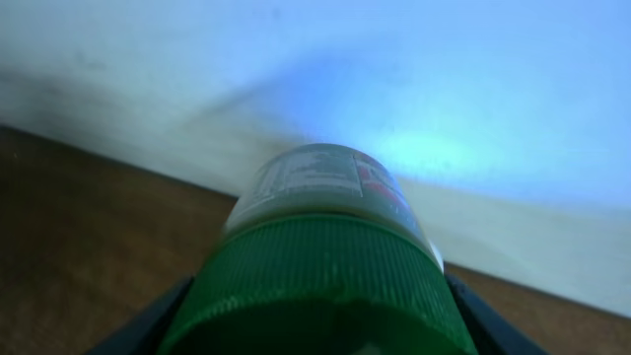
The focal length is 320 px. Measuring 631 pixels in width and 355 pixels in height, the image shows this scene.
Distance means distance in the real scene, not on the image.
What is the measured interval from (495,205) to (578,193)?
4.7 cm

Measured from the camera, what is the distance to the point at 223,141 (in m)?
0.31

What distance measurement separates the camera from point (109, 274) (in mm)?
352

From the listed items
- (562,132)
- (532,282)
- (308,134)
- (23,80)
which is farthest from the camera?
(23,80)

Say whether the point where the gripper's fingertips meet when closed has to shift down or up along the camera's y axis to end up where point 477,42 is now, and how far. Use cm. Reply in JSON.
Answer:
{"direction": "up", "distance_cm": 9.6}

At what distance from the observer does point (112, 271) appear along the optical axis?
0.35 meters

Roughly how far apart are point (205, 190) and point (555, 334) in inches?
15.12

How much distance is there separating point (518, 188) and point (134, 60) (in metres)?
0.30

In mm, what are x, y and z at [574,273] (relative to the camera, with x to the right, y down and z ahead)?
(202, 75, 245)

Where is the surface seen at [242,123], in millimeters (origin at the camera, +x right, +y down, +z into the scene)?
(-59, -44, 269)

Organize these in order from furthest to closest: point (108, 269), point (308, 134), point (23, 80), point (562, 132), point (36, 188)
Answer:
point (36, 188) > point (23, 80) > point (108, 269) > point (308, 134) > point (562, 132)

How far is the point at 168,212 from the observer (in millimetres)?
396

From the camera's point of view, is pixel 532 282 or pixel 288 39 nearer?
pixel 288 39

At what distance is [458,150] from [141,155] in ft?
1.27

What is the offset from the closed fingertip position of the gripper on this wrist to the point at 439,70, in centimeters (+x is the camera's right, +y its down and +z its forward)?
(6.5, -8.9, 6.8)

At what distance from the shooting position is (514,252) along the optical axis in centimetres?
25.6

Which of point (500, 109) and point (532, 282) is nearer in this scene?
point (500, 109)

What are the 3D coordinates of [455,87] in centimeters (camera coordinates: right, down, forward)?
(7.5, -4.7, 16.6)

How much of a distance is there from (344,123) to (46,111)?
449mm

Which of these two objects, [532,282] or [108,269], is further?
[108,269]

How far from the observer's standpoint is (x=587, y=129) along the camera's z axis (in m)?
0.15

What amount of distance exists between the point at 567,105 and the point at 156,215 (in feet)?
1.34

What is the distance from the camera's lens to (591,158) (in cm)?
16.5

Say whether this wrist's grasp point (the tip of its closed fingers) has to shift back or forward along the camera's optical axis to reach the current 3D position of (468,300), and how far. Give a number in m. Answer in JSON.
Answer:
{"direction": "back", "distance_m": 0.020}

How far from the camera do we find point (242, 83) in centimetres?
23.1

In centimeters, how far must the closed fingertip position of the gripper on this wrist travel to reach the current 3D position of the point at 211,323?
4.4

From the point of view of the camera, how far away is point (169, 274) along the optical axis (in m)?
0.34
